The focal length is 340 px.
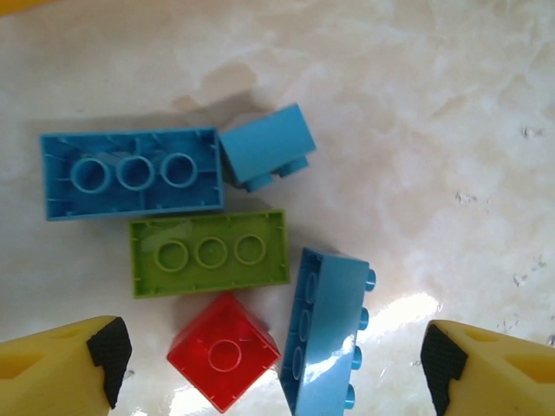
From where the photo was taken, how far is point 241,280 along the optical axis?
0.14 metres

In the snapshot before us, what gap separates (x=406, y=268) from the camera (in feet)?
0.55

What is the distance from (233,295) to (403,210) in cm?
9.1

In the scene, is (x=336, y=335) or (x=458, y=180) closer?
(x=336, y=335)

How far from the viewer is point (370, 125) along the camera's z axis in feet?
0.54

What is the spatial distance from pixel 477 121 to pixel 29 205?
8.42 inches

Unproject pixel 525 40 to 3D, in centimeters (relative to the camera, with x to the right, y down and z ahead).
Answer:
(13.3, -9.0, 17.8)

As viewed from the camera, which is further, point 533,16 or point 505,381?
point 533,16

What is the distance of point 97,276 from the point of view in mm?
146

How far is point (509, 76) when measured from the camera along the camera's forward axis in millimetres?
176

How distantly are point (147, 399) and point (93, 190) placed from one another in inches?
3.71

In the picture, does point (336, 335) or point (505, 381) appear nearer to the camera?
point (505, 381)

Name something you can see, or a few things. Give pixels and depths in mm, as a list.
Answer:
- long blue brick (130,173): 130 mm

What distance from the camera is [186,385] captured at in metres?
0.15

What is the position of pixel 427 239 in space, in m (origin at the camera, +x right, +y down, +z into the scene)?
(0.078, 0.014, 0.169)

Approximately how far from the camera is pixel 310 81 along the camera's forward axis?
0.526 ft

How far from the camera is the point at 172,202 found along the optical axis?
0.434ft

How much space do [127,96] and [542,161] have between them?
0.21m
